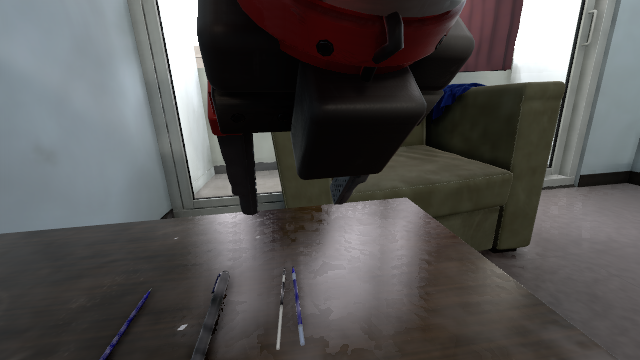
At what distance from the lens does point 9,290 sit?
0.352 metres

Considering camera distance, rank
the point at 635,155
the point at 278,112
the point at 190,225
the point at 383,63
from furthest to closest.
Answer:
the point at 635,155
the point at 190,225
the point at 278,112
the point at 383,63

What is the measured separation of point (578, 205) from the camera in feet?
5.074

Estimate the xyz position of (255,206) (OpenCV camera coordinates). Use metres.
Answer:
(-0.045, 0.018, 0.184)

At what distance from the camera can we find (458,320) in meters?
0.272

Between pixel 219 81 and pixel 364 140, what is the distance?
43mm

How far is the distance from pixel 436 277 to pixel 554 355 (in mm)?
124

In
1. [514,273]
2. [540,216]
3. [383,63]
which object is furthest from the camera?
[540,216]

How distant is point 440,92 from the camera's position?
0.316 ft

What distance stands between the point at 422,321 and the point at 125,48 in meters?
1.569

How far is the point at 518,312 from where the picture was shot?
0.278 m

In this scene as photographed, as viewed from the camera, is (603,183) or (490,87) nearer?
(490,87)

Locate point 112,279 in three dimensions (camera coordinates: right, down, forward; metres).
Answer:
(-0.287, 0.138, 0.365)

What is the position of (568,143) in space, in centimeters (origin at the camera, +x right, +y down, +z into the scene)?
(171.4, -25.2, 182.0)

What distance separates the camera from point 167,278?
0.362 metres

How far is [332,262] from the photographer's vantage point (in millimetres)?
381

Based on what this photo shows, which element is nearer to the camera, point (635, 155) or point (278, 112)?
point (278, 112)

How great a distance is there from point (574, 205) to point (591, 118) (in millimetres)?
642

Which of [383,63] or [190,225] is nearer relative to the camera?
[383,63]

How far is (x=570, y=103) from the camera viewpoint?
1.762m

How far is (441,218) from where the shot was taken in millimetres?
963

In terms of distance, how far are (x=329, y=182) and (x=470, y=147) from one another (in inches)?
28.59

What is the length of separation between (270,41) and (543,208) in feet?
6.466
